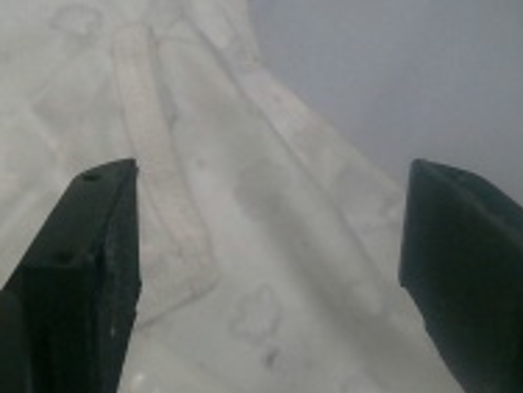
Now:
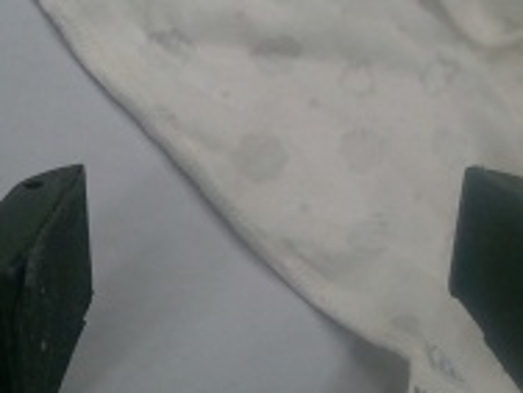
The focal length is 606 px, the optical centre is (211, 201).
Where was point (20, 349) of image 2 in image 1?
on the gripper
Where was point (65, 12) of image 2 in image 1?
out of view
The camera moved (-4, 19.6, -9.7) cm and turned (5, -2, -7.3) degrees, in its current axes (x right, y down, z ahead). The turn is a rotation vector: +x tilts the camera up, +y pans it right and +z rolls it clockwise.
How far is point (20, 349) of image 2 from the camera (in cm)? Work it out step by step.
In image 1: it moves with the camera, so can't triangulate
Estimated depth ≈ 6.9 cm
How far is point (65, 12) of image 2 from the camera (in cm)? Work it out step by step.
In image 1: out of view, so can't triangulate
Estimated depth ≈ 16.7 cm
